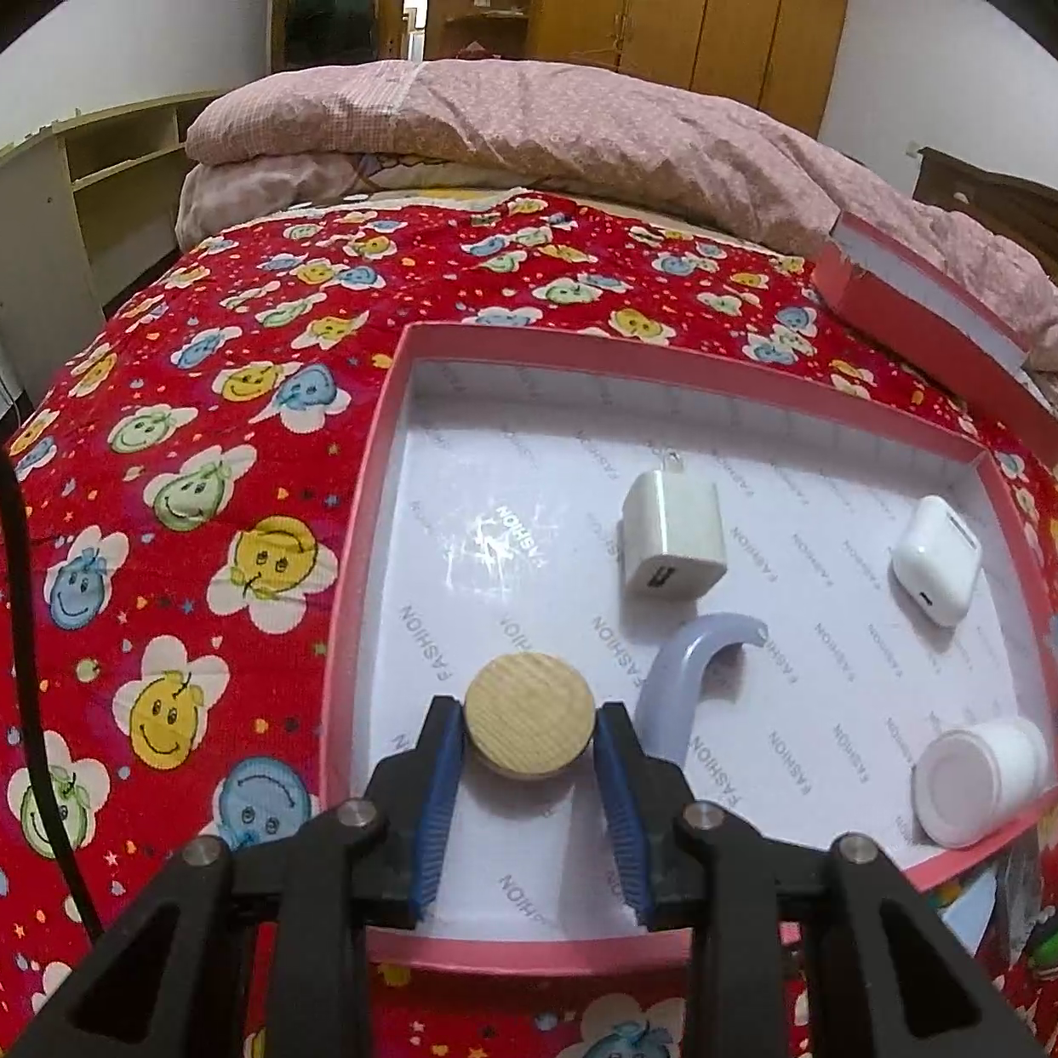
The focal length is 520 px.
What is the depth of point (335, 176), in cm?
47.1
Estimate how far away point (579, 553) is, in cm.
15.5
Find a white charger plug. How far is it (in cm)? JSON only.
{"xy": [670, 517], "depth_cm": 13.5}
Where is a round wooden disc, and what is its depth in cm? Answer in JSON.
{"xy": [528, 705], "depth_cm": 11.9}
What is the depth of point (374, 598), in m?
0.135
